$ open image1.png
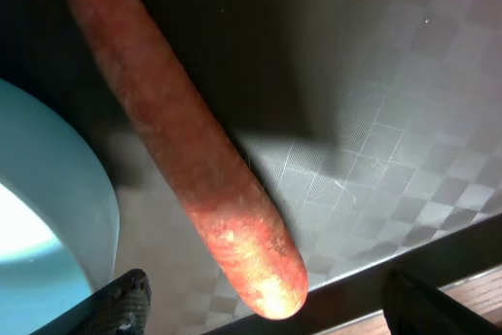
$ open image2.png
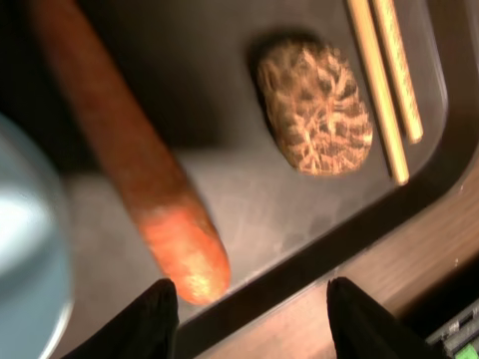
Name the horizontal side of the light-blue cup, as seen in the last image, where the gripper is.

right

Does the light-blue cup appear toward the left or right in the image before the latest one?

left

